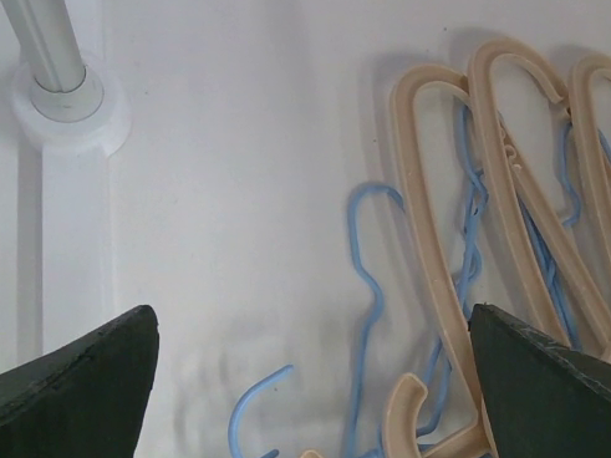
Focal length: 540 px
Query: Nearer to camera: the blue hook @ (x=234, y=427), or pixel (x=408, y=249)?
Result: The blue hook @ (x=234, y=427).
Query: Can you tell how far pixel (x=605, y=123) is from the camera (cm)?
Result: Approx. 37.9 centimetres.
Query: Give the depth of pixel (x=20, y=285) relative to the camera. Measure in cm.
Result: Approx. 28.2 centimetres.
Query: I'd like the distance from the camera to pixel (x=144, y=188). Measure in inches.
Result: Approx. 12.2 inches.
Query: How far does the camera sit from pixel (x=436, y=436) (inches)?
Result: Approx. 11.4 inches.
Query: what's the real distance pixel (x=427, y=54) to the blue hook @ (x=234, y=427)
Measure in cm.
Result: Approx. 27.3 centimetres.
